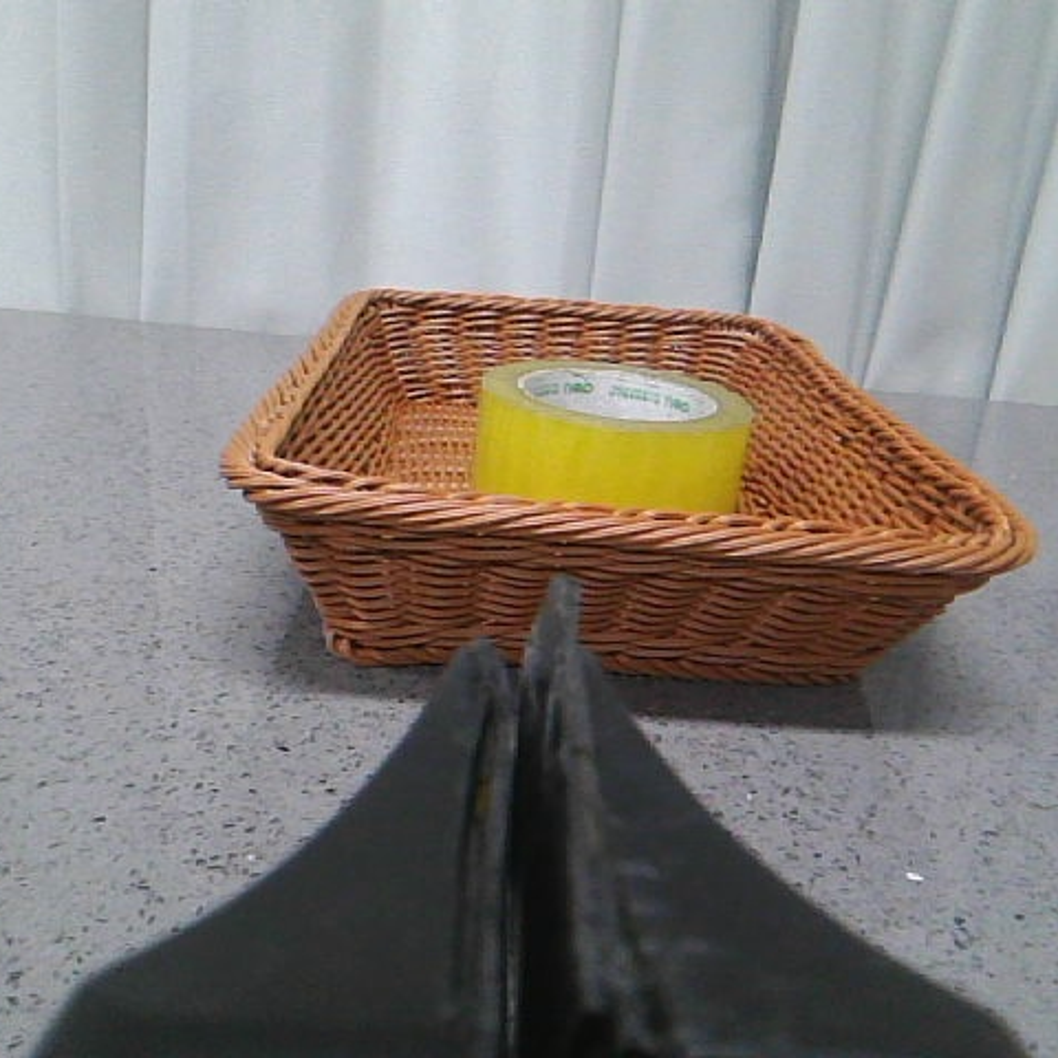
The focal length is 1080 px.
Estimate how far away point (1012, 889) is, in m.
0.266
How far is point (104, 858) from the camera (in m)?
0.245
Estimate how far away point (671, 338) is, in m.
0.607
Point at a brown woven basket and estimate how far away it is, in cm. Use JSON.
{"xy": [378, 512], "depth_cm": 28.7}
